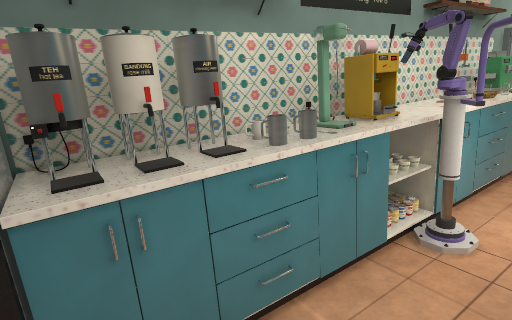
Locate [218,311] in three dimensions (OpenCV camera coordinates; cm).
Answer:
(-16.0, 64.8, 131.6)

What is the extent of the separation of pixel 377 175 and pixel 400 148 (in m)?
0.764

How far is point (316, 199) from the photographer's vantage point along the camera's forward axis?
1542 mm

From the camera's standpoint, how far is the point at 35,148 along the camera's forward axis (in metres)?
1.365

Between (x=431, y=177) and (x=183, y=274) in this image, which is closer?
(x=183, y=274)

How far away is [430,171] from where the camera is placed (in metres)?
2.253

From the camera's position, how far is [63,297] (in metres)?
0.969

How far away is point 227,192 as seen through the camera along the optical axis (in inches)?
48.95

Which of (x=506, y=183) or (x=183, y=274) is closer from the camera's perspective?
(x=183, y=274)

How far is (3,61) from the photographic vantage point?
1.259 meters

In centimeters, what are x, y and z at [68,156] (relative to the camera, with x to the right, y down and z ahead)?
(-81.2, -1.5, 133.2)

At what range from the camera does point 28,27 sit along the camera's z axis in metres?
1.286

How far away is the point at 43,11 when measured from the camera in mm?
1305

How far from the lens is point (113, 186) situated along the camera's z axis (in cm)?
104.0

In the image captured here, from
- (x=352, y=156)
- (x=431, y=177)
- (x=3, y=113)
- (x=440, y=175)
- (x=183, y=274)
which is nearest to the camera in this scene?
(x=183, y=274)

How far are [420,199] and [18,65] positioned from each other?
2.533m

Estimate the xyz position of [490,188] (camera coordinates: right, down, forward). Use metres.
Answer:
(2.234, 0.272, 2.930)

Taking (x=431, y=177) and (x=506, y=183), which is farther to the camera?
(x=506, y=183)

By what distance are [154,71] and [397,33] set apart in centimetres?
227.3

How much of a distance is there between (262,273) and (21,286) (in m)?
0.903

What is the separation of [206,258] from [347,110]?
146.6 cm

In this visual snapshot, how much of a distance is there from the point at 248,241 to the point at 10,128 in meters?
1.123

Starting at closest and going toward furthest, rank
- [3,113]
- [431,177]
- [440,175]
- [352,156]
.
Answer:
[3,113]
[352,156]
[440,175]
[431,177]
